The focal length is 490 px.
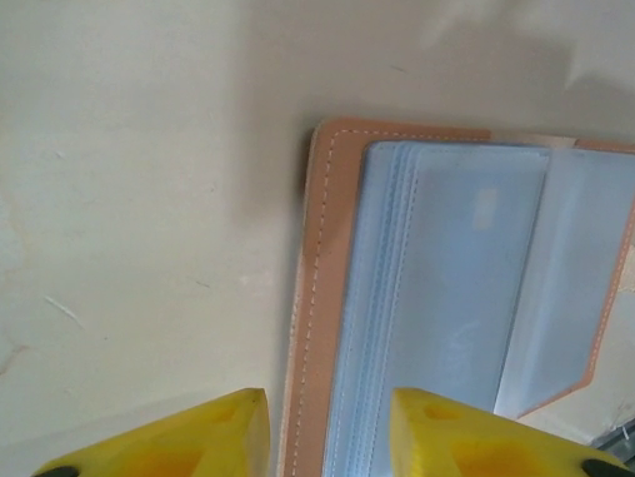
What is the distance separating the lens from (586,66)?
0.157 metres

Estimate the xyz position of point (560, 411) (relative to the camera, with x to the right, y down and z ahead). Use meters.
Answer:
(0.111, 0.079, 0.224)

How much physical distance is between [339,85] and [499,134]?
5.9 centimetres

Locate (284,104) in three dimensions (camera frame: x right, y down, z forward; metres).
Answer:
(-0.007, -0.027, 0.099)

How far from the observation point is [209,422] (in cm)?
7.8

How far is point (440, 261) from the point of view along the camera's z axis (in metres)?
0.123

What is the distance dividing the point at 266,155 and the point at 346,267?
31 mm

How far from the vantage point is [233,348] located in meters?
0.109

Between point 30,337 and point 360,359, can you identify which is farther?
point 360,359

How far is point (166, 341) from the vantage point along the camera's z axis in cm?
10.0

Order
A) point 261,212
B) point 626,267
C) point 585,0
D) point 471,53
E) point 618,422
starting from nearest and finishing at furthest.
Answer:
point 261,212
point 471,53
point 585,0
point 626,267
point 618,422

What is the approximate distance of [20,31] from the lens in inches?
2.80

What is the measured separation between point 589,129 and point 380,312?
10.9 centimetres

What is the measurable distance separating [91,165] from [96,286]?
2.2 cm

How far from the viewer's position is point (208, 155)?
0.306 feet

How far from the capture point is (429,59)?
118mm

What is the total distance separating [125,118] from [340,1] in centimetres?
5.0

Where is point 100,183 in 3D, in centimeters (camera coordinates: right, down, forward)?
(-3.7, -0.9, 8.4)

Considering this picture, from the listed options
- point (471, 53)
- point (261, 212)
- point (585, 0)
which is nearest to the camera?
point (261, 212)

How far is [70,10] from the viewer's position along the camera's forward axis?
0.074 metres

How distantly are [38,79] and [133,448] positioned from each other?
0.186 feet

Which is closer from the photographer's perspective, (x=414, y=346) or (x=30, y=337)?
(x=30, y=337)

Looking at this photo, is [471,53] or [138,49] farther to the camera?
[471,53]
